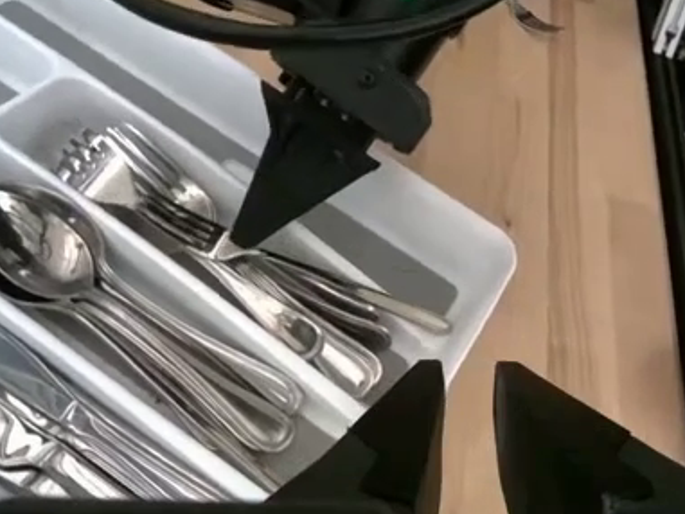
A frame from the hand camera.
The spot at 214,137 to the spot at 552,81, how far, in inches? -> approximately 11.1 inches
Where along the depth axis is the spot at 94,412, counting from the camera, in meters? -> approximately 0.272 meters
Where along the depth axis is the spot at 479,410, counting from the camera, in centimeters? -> approximately 31.8 centimeters
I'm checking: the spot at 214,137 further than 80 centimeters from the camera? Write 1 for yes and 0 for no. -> 0
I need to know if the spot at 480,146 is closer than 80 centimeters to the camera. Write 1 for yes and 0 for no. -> 1
